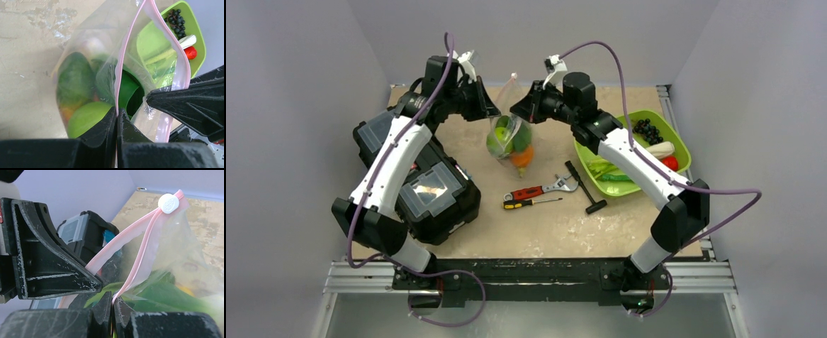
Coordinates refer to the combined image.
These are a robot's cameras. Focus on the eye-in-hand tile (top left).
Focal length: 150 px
Input: Estimate how far from the lens the surface at (200, 70) is. In mm, please. A rough figure will do.
Output: 743 millimeters
Input: how far is it the surface at (66, 42) to the surface at (202, 110)
In mm, please. A rough figure will do.
Output: 382 millimeters
Input: I'm trying to figure out if the surface at (202, 110) or the surface at (181, 131) is closer to the camera. Which?
Output: the surface at (202, 110)
